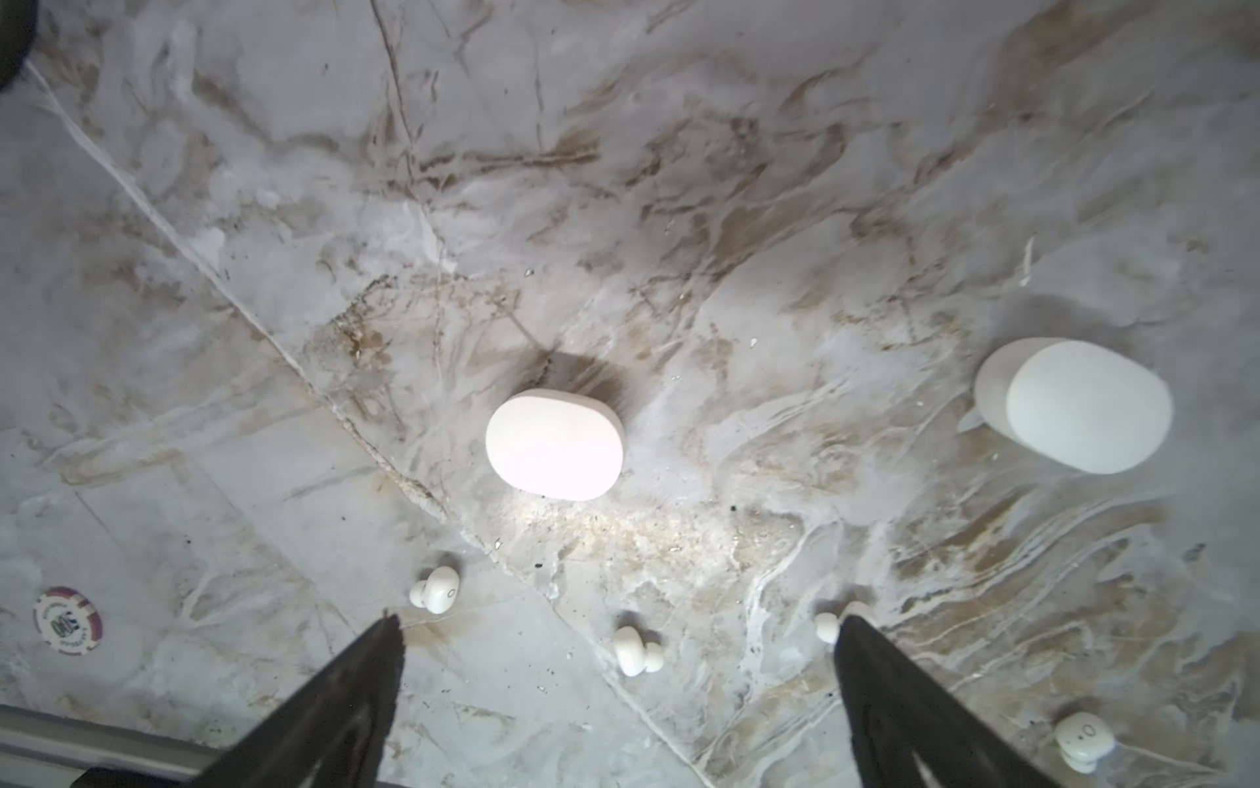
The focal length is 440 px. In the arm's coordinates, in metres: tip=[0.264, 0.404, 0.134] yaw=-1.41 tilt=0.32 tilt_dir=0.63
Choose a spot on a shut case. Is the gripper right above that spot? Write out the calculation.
Shut case: at (553, 444)
Going straight down, the gripper lands at: (652, 454)
Gap right in the image ~ -0.040 m
Gap up in the image ~ 0.011 m
Image right, in the arm's axes = (cos(yaw), sin(yaw)) = (cos(-1.41), sin(-1.41)) = (0.160, -0.987)
Image up, in the arm's axes = (-sin(yaw), cos(yaw)) = (0.987, 0.160)
Move = gap right * image right + gap up * image up = -0.040 * (0.160, -0.987) + 0.011 * (0.987, 0.160) = (0.004, 0.041) m
Goal = tip + move = (0.264, 0.404) + (0.004, 0.041) = (0.268, 0.445) m
Length of the move = sqrt(0.004**2 + 0.041**2) = 0.041 m
Lined up (within 0.02 m)? 0.041 >= 0.02, so no
